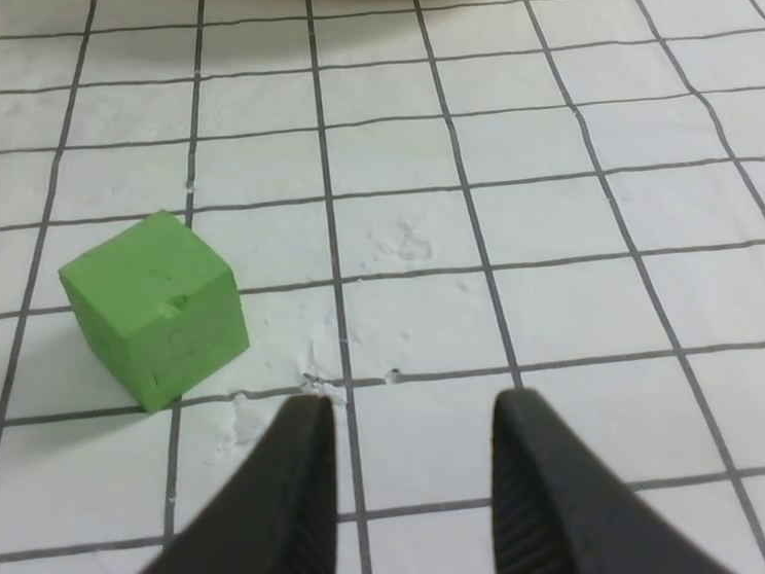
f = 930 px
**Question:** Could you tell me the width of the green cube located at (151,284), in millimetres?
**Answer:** 46 millimetres.

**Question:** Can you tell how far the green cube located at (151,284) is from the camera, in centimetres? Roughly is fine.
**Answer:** 24 centimetres.

